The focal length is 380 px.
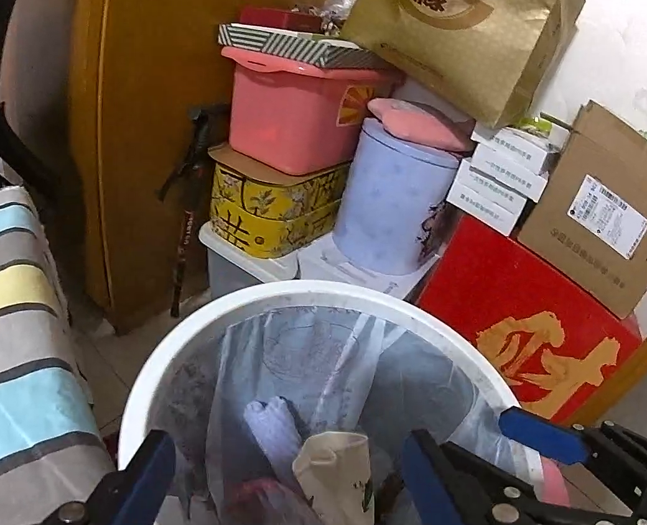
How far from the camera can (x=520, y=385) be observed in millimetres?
636

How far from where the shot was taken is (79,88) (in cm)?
45.3

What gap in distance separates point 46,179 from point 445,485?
639 millimetres

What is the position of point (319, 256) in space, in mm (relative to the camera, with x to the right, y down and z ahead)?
(-7, -12, 705)

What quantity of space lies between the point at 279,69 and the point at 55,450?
545 millimetres

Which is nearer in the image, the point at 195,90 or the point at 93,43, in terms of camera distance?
the point at 93,43

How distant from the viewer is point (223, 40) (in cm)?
55.8

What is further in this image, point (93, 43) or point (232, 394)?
point (93, 43)

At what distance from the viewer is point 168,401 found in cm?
18.2

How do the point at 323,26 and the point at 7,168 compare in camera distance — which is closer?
the point at 7,168

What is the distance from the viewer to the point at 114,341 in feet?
2.507

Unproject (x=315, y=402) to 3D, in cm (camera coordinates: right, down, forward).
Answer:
(-0.6, 11.2, 29.2)

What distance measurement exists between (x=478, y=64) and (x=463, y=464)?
499 millimetres

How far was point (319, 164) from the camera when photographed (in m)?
0.682

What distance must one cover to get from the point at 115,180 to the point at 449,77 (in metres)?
0.541

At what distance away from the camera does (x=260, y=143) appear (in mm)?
648

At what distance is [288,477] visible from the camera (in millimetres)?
248

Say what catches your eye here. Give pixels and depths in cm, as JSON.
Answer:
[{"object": "pink tub", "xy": [292, 112], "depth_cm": 58.5}, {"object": "yellow floral tin", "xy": [274, 205], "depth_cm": 66.6}, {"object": "plain cardboard box", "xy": [603, 205], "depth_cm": 45.7}, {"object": "lilac cylinder", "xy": [392, 205], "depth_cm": 63.9}, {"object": "glossy red box", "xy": [529, 311], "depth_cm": 58.3}, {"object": "bin", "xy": [143, 404], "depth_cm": 15.6}]
